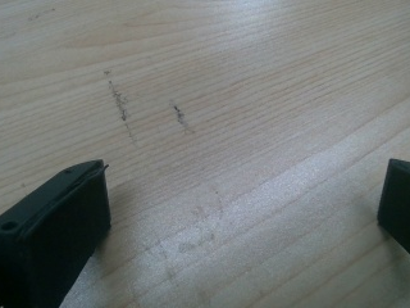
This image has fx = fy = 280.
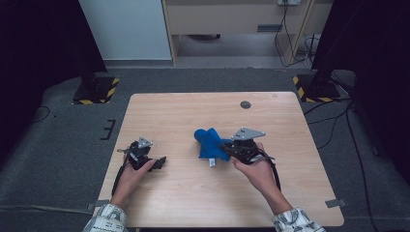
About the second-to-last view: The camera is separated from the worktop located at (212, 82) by twelve centimetres.
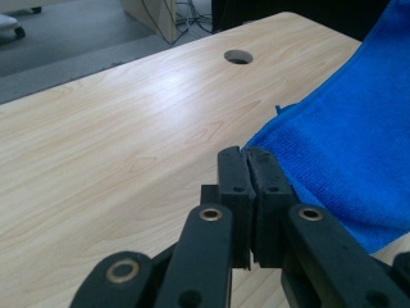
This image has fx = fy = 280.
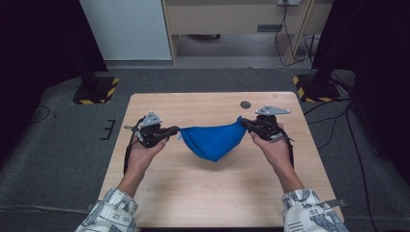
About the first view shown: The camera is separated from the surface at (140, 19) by fourteen centimetres.
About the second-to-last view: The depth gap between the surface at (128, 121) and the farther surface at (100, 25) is one hundred forty-three centimetres.
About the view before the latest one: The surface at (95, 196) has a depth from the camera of twenty-seven centimetres.
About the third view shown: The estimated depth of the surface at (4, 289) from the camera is twenty-one centimetres.
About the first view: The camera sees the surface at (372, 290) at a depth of eight centimetres.
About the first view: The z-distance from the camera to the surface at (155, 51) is thirteen centimetres.
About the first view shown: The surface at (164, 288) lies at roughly nine centimetres from the camera.
